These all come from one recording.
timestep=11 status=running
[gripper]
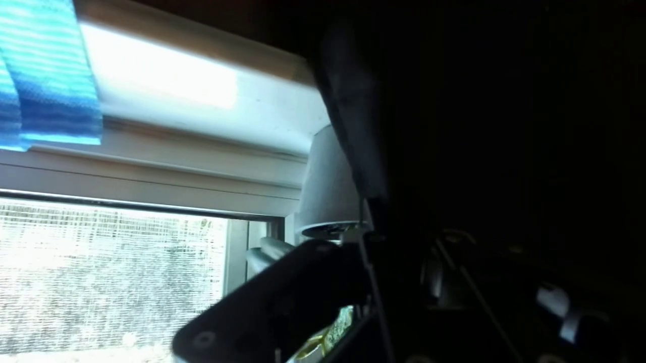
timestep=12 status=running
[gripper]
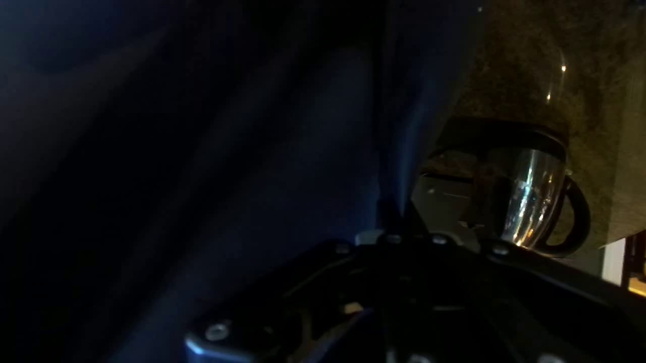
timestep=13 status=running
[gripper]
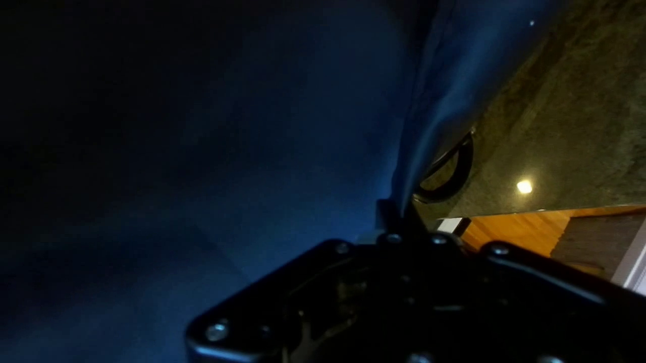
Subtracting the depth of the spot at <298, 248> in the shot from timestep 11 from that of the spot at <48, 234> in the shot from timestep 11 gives 0.140 meters.
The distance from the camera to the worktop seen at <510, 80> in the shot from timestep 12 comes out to 0.585 meters.
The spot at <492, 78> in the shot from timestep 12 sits 0.592 meters from the camera.
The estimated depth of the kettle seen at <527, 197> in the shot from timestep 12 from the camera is 0.644 meters.
